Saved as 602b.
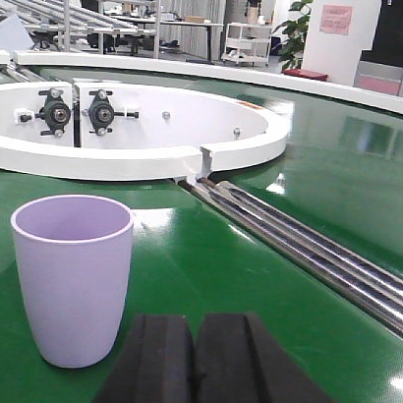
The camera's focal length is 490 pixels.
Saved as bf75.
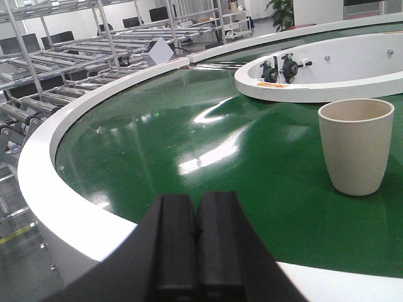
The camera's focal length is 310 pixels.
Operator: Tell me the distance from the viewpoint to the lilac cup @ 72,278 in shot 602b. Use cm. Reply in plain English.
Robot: Along the camera's viewing axis, the lilac cup @ 72,278 in shot 602b is 29.5 centimetres out.
